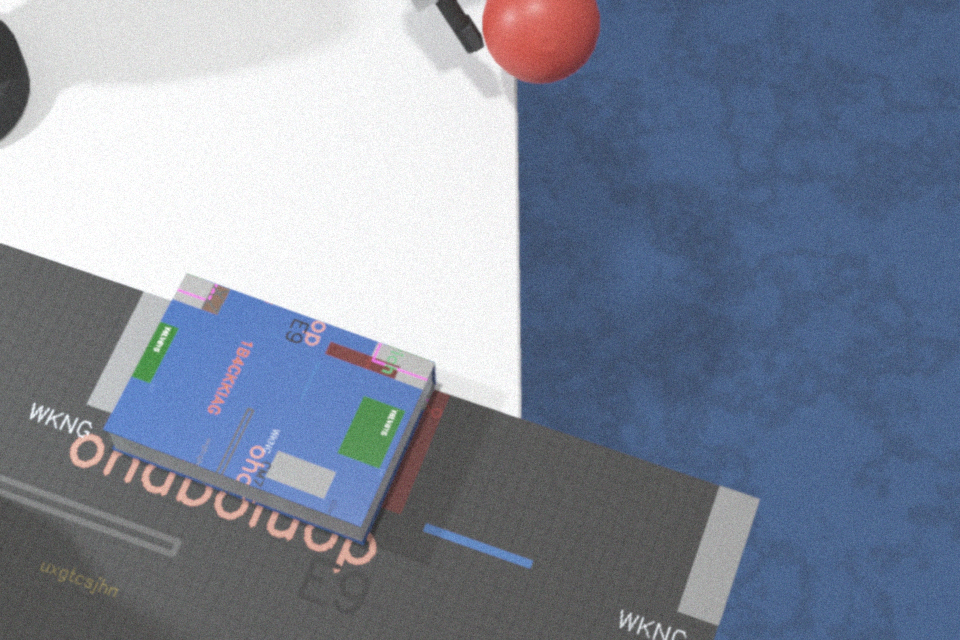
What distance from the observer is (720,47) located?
2294 mm

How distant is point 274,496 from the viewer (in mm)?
1167

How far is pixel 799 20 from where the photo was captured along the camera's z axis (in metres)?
2.31

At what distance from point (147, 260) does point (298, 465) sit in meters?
0.20

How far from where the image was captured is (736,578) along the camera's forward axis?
6.534 ft

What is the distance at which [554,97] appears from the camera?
7.424 ft

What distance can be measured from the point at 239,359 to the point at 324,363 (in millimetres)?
54

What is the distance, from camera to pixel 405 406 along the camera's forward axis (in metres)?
1.19

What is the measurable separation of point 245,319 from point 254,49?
0.770 ft

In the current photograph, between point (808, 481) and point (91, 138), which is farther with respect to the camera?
point (808, 481)

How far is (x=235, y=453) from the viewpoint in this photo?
1.17m

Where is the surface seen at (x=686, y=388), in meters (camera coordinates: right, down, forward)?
(0.227, 0.075, 2.090)

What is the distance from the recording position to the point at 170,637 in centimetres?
115.2

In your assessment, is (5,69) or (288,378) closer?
(288,378)

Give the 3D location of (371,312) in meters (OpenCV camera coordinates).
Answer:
(-0.072, -0.005, 1.253)

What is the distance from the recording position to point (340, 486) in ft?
3.81

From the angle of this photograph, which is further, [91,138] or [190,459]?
[91,138]

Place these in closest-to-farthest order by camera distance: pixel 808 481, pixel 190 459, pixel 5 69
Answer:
pixel 190 459 → pixel 5 69 → pixel 808 481

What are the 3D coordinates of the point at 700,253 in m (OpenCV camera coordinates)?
(0.251, -0.076, 2.167)

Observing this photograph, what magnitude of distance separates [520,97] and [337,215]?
1.01 m

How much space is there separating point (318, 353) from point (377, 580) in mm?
148

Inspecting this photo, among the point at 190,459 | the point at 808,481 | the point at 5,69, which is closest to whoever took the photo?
the point at 190,459

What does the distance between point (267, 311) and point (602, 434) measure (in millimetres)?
902
